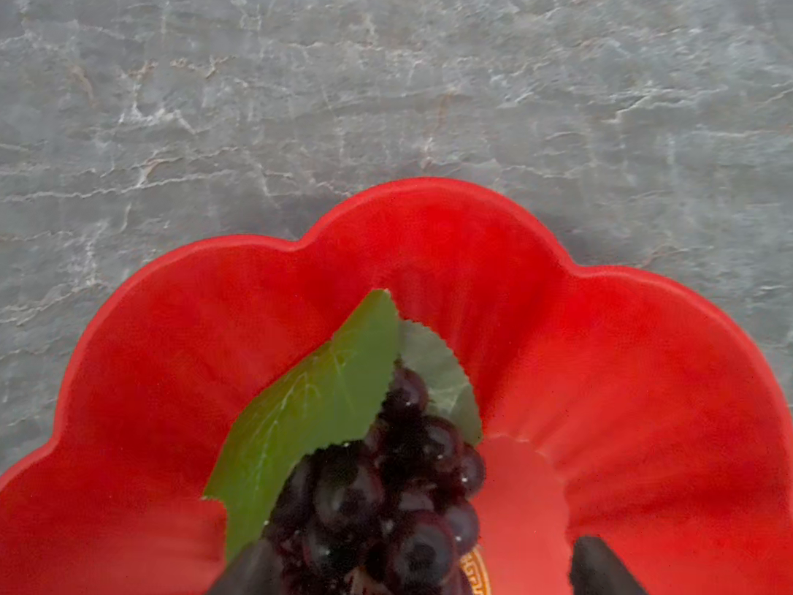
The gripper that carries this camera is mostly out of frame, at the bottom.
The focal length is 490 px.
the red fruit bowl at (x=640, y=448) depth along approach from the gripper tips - 6.4cm
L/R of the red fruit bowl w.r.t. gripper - right
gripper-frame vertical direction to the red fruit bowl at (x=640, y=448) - down
